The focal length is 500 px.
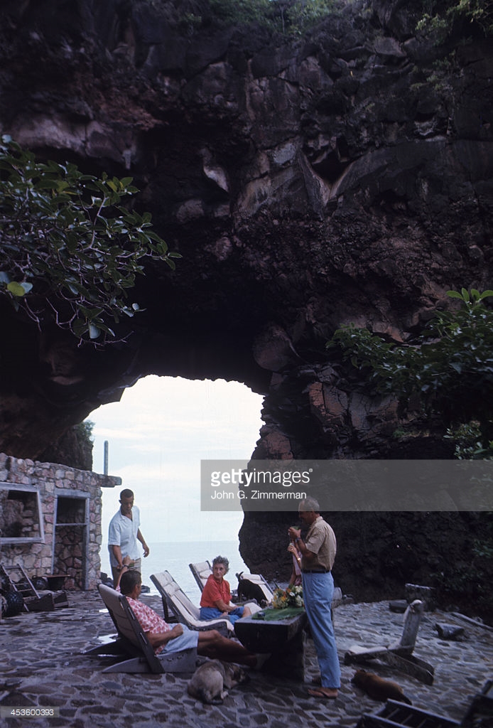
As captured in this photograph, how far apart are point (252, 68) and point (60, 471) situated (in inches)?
448

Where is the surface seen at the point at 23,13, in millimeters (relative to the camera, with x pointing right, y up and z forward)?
(-4818, 7569, 10758)

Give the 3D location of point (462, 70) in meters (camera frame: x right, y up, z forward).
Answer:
(5.35, 7.29, 12.34)

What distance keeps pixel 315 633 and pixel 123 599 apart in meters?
1.76

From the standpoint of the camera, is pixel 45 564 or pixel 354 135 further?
pixel 354 135

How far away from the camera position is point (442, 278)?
1208 cm

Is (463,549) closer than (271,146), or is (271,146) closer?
(463,549)

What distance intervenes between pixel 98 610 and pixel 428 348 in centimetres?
788

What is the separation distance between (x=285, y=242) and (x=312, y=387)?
3808 mm

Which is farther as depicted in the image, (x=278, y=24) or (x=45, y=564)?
(x=278, y=24)

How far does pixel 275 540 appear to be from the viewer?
13.3 m

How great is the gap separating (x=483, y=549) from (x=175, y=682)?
21.1 feet

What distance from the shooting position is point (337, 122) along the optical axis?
42.0 ft

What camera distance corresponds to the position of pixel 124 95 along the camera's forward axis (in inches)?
464

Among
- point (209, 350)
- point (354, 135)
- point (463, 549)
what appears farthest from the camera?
point (209, 350)

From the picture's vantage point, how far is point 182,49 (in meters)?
12.5

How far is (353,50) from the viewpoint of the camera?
13.2 m

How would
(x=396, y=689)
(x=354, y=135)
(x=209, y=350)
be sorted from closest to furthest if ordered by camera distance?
(x=396, y=689) → (x=354, y=135) → (x=209, y=350)

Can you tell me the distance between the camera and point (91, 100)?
1160 cm

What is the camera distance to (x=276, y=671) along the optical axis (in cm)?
491

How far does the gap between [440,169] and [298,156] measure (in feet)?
11.6

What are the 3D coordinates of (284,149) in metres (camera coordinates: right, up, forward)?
(1.00, 5.62, 13.05)

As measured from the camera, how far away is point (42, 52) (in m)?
10.8
